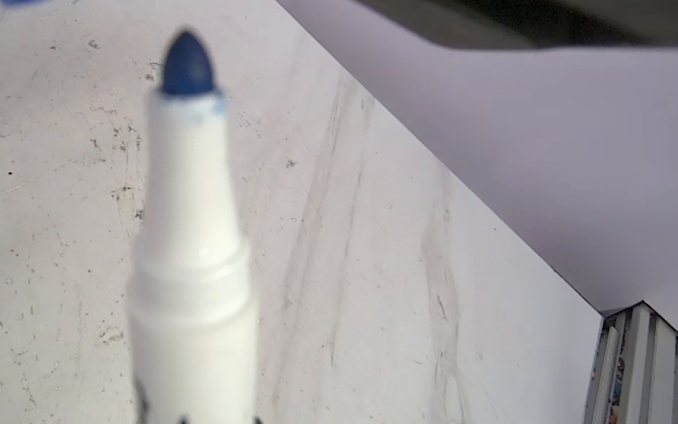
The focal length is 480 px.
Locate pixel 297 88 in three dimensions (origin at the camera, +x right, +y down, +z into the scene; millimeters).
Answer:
(-46, -122, 513)

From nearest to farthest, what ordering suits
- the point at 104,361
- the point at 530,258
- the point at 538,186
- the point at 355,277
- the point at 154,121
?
the point at 154,121, the point at 104,361, the point at 355,277, the point at 530,258, the point at 538,186

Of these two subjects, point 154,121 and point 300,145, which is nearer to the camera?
point 154,121

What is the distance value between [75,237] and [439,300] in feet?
1.002

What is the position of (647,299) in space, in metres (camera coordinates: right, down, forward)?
(0.311, 0.083, 0.640)

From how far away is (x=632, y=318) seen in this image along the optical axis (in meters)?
0.635

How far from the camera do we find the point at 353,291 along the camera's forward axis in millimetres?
402

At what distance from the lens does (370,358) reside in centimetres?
37.7

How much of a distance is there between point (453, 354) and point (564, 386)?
0.116m

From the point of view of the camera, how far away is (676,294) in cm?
62.7

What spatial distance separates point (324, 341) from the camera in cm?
35.9

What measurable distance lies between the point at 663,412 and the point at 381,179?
1.021ft

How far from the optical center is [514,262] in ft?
1.822

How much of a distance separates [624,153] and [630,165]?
0.013 meters

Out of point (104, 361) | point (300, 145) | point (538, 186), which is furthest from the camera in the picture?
point (538, 186)

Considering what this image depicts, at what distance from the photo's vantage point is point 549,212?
2.096ft

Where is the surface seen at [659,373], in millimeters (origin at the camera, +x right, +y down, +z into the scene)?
(290, 140, 583)

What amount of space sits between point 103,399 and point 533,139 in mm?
520

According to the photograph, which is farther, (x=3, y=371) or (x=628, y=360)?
(x=628, y=360)

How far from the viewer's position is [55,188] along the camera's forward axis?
28.8 cm

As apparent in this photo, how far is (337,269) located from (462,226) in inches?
7.26

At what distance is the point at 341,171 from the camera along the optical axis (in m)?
0.478

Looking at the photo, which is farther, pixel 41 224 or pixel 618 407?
pixel 618 407
